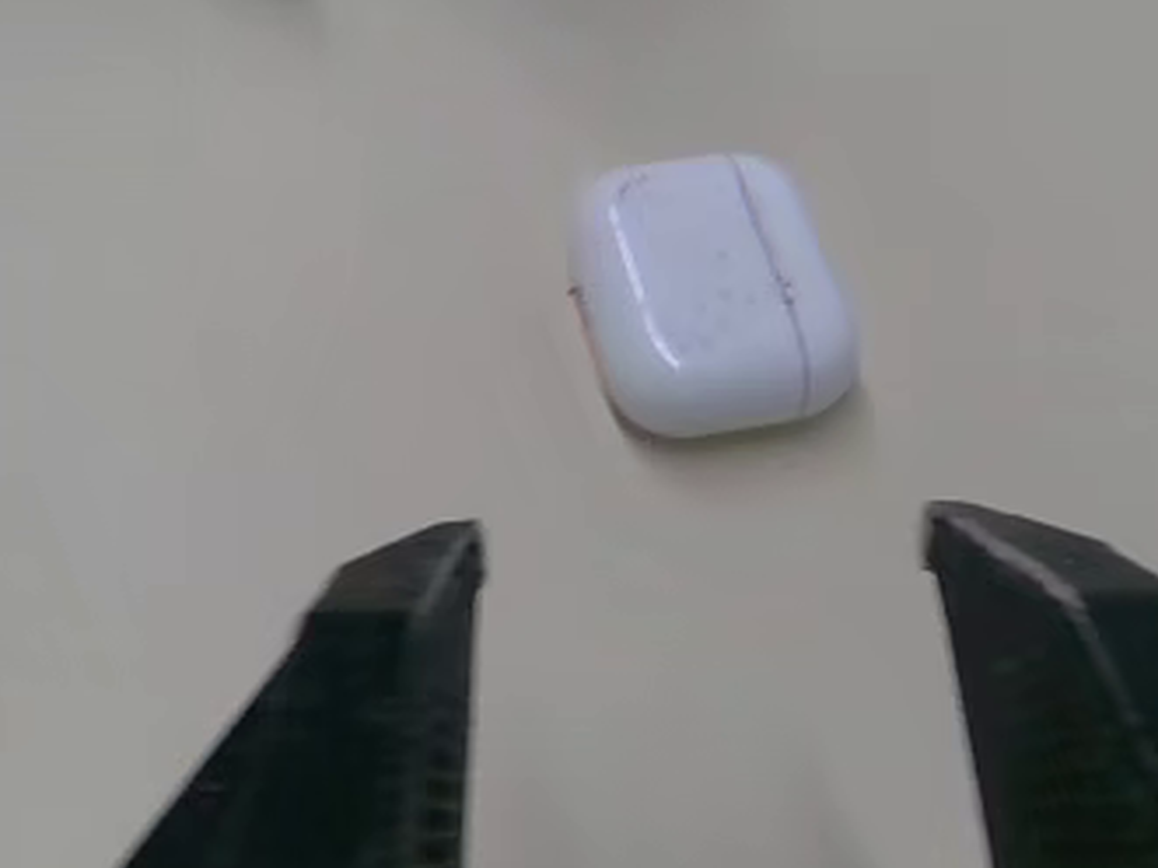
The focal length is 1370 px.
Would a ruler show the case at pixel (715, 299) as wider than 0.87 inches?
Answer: yes
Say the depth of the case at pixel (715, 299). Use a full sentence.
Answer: The camera sees the case at pixel (715, 299) at a depth of 9 inches.
